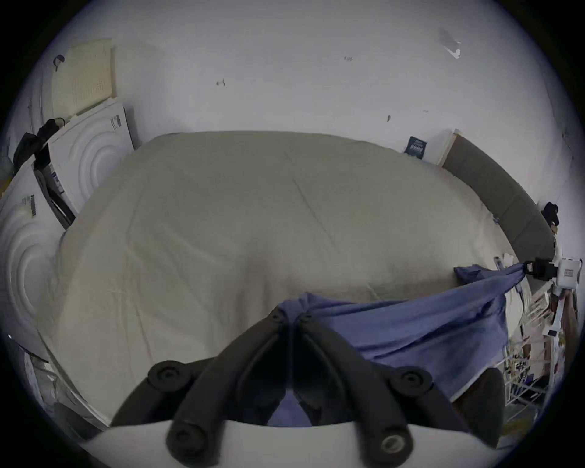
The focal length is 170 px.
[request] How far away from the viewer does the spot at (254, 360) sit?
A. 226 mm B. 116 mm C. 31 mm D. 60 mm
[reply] D
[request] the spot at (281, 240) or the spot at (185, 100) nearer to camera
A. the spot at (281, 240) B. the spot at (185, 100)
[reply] A
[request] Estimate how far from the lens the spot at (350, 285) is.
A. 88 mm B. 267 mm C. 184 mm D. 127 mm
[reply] B
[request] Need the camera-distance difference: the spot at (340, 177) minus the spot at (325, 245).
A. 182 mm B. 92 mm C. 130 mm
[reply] A
